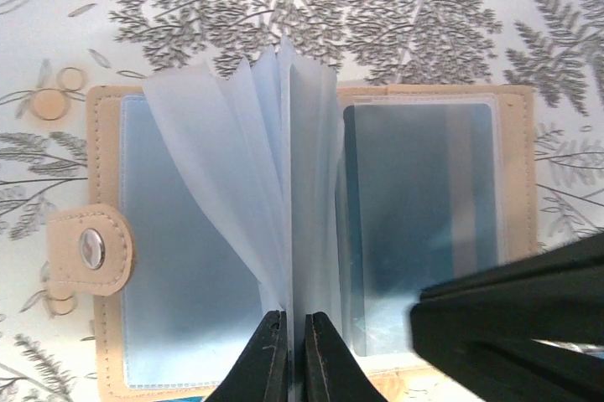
> How far should you strafe to line up with the shiny metal snap at (90,239)?
Options: 6.9 centimeters left | 6.9 centimeters right
6.9 centimeters left
> How far should you strafe to line up with the card holder at (105,278)?
Options: 6.5 centimeters right | 6.5 centimeters left
6.5 centimeters left
> Tool tip moves 5 centimeters along its heading. Still short of the card holder at (105,278) afterwards?
Options: Yes | No
No
